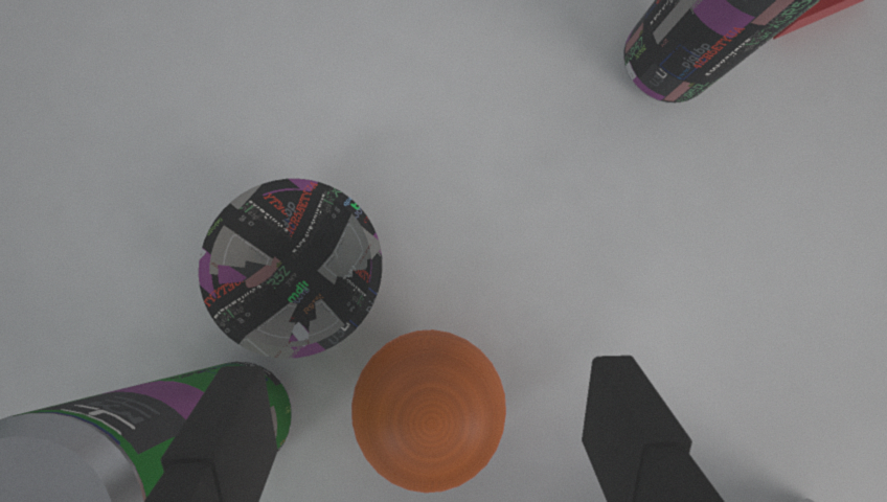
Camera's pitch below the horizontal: 82°
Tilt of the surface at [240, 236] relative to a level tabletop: 51°
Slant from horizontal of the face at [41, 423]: 45°
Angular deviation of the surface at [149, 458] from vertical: 0°
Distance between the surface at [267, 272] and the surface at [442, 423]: 119 mm
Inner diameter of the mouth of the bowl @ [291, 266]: 72 mm
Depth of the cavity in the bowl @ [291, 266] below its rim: 24 mm
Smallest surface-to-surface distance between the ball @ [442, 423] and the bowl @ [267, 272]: 14 mm
